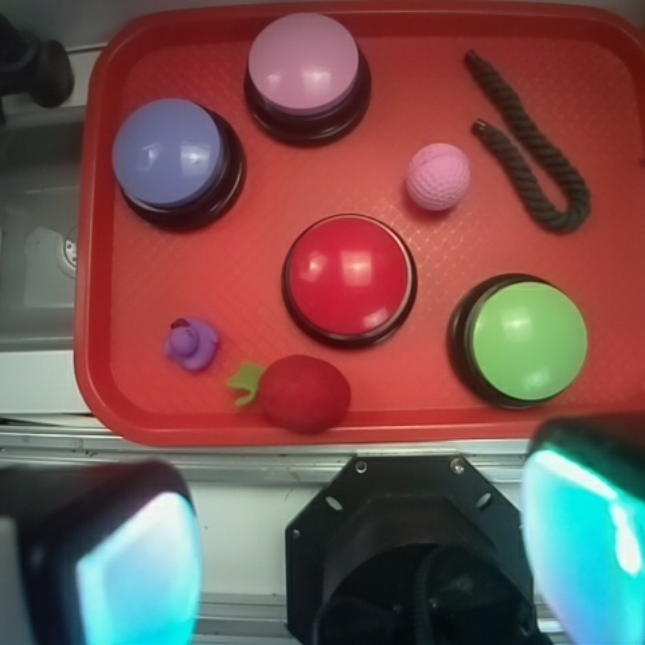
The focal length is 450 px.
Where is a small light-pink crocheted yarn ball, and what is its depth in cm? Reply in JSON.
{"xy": [438, 178], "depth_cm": 26.2}
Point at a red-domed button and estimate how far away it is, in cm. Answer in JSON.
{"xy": [351, 280], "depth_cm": 26.2}
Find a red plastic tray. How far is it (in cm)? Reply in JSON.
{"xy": [632, 202], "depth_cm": 30.3}
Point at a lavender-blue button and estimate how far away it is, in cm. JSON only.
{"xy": [175, 157], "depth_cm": 26.9}
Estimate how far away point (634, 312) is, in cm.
29.8
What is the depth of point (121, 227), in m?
0.299
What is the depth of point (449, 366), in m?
0.293
